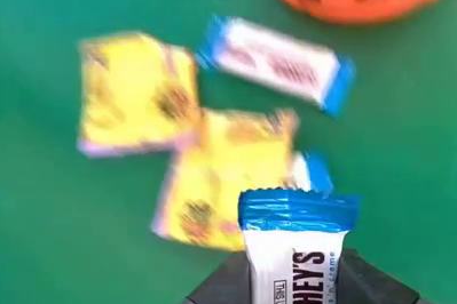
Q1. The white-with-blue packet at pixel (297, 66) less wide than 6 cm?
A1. Yes.

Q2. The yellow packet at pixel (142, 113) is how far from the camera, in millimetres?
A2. 236 mm.

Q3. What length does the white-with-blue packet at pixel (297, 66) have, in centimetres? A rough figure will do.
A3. 10 cm.

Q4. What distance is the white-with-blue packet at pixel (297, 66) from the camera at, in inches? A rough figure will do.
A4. 9 in.

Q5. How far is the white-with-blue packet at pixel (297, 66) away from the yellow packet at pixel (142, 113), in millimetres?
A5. 102 mm.

